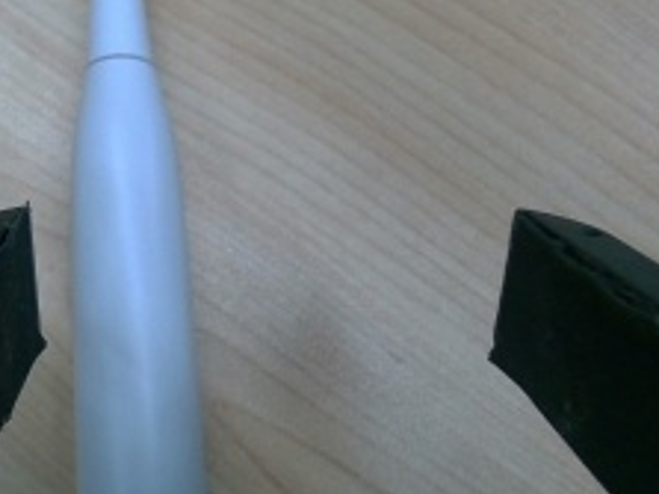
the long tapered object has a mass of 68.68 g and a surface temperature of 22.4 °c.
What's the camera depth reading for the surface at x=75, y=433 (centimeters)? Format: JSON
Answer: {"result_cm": 13.3}
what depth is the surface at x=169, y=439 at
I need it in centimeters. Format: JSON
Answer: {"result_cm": 12.4}
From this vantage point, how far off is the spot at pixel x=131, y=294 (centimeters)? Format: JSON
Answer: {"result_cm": 12.6}
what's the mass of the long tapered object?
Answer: 68.68 g
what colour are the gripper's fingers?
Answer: black
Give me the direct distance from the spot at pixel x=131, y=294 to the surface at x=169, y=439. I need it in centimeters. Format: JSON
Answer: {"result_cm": 2.9}
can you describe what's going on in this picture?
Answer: a smooth, pale, pen-like object with a tapered end lies on a light wood-grain surface. two dark gripper fingers poke in from the left and right edges, with the object between them but nearer the left one.
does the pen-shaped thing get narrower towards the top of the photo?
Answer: yes, it tapers
